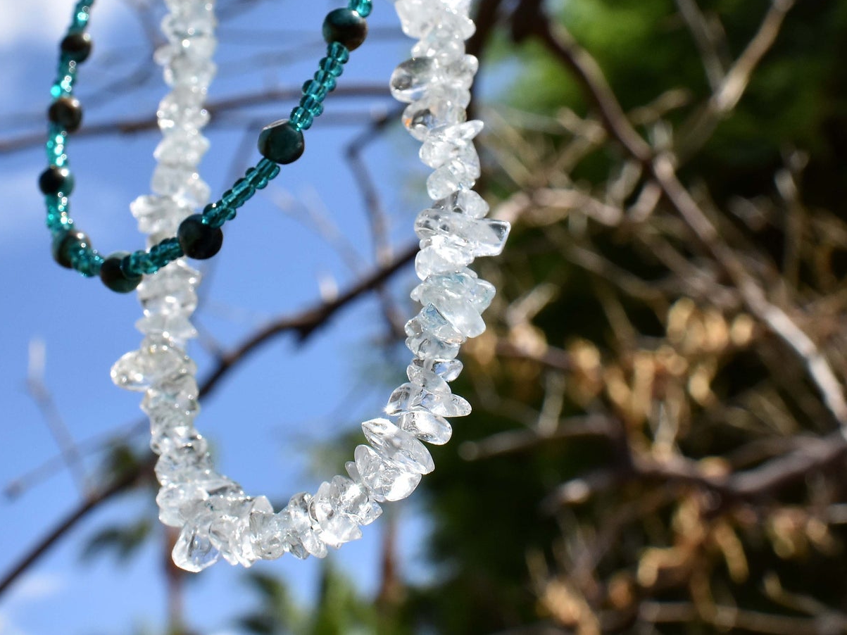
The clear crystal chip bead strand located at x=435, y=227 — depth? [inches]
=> roughly 7.0 inches
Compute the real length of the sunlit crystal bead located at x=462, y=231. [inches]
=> roughly 0.4 inches
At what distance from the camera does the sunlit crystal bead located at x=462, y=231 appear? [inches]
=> roughly 7.0 inches
